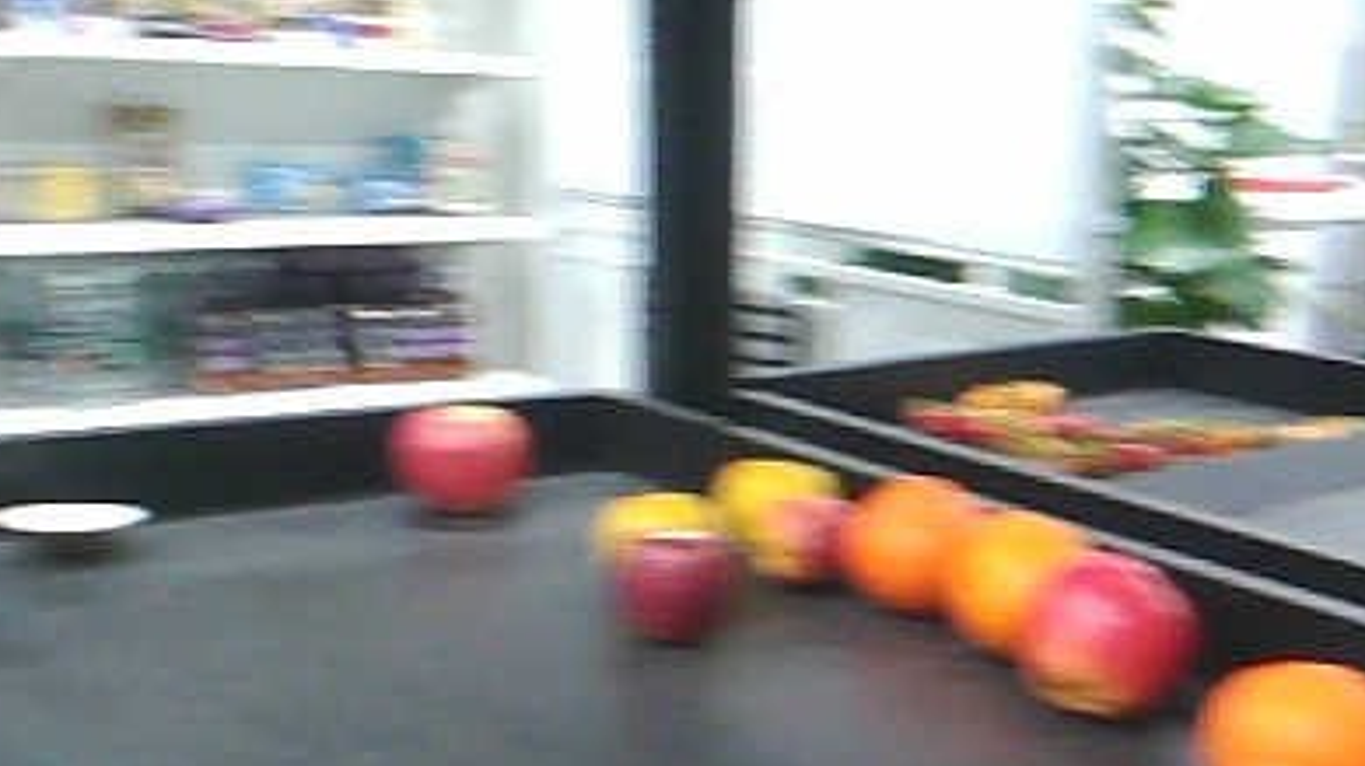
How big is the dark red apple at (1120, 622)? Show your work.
Real size ≈ 9.6 cm
Edge pixels: (1053, 703), (1161, 574)
Apparent size = √((1161 - 1053)² + (703 - 574)²) = 168 px
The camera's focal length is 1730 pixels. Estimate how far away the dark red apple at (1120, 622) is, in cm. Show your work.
Distance = focal length · real size / apparent size = 1730 · 9.6 / 168 = 98.9 cm
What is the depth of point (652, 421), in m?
1.501
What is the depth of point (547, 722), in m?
0.956
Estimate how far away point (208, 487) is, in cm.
133.9
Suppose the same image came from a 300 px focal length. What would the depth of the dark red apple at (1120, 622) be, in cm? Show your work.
Distance = focal length · real size / apparent size = 300 · 9.6 / 168 = 17.1 cm
